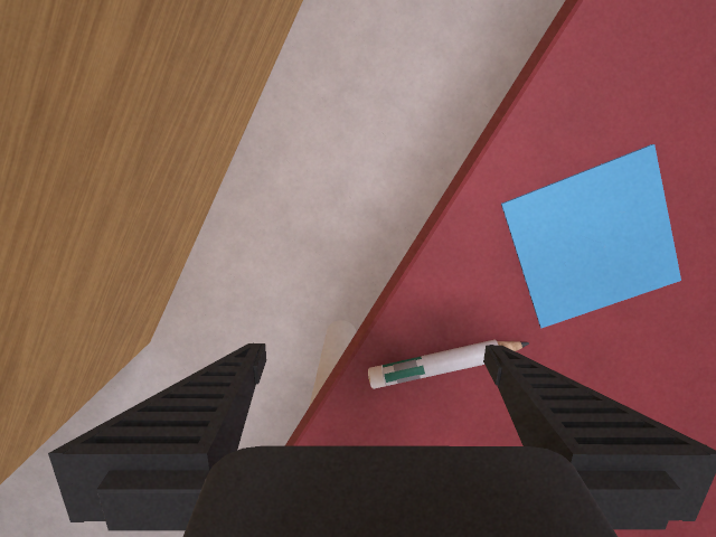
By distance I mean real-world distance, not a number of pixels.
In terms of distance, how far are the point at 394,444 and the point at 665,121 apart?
271mm

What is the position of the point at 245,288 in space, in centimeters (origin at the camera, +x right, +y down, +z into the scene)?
(-32.3, 5.6, 119.2)

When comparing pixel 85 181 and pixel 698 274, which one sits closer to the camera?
pixel 698 274

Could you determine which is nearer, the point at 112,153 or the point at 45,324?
the point at 112,153

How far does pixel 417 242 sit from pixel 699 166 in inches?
6.60

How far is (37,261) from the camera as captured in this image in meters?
0.51

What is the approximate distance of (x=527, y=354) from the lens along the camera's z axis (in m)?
0.28

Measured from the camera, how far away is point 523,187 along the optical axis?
0.813ft

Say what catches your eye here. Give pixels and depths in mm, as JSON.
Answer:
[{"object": "marker", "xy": [434, 364], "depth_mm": 273}, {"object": "tile", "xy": [594, 237], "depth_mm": 254}]

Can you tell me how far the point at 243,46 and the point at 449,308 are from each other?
0.71 m

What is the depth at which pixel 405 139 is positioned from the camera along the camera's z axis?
104.9 cm

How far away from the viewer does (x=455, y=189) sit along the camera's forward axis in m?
0.25

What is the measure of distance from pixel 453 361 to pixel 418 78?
2.960 ft

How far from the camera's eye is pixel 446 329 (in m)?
0.28

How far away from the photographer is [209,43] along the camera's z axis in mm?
640

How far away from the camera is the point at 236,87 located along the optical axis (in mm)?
846

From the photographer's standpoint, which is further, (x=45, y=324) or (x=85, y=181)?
(x=45, y=324)

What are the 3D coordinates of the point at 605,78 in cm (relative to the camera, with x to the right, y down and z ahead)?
(13.6, -10.4, 22.8)
